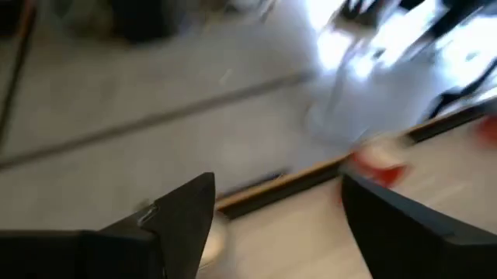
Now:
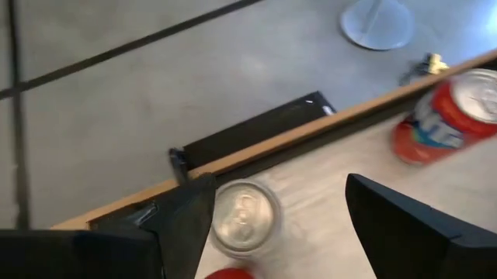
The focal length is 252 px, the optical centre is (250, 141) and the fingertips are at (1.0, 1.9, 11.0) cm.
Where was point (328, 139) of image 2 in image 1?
[289, 191]
